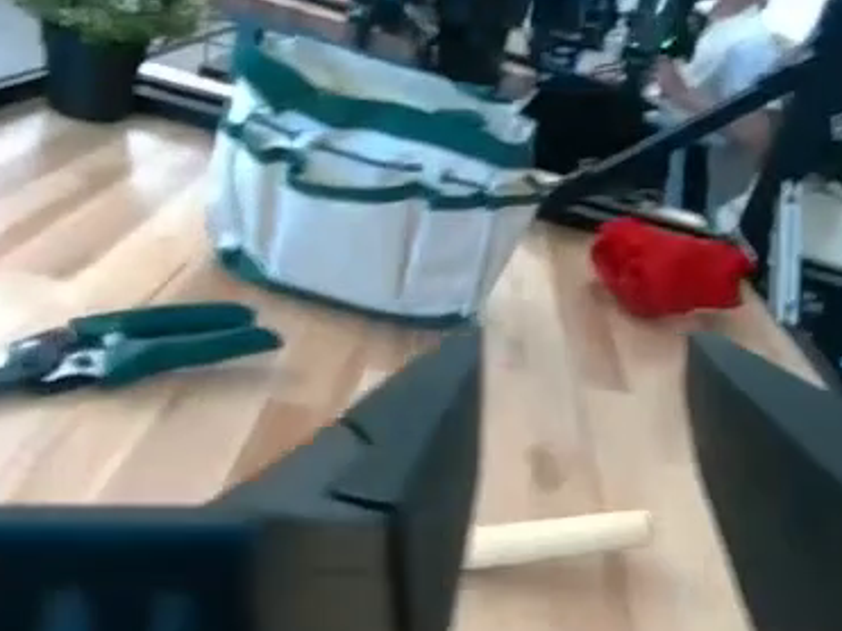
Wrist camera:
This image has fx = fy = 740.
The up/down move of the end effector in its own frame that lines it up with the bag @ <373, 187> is 6.4 centimetres down.
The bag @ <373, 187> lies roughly 34.8 centimetres from the fingertips.
